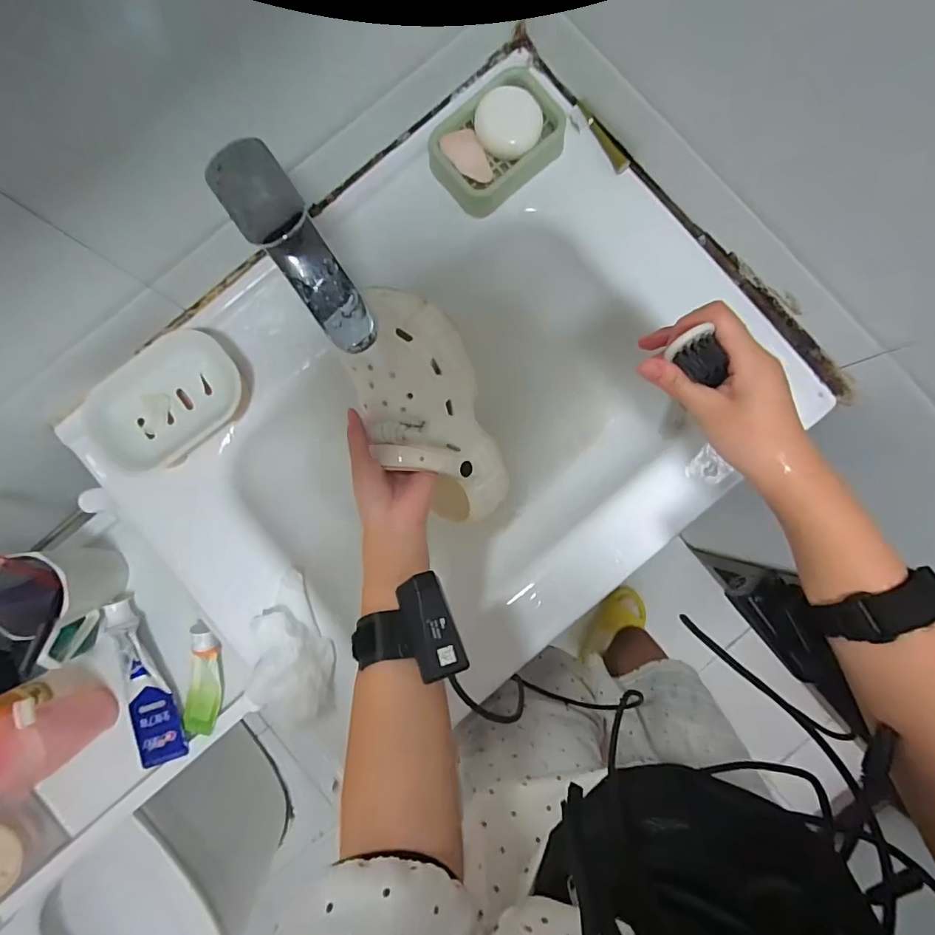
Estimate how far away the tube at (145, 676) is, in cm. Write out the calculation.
Endpoints: (122, 596), (167, 763)
Physical size ≈ 19.8 cm
Apparent size = √((167 - 122)² + (763 - 596)²) = 173 px
Focal length ≈ 490 px
Distance = focal length · physical size / apparent size = 490 · 19.8 / 173 = 56.1 cm
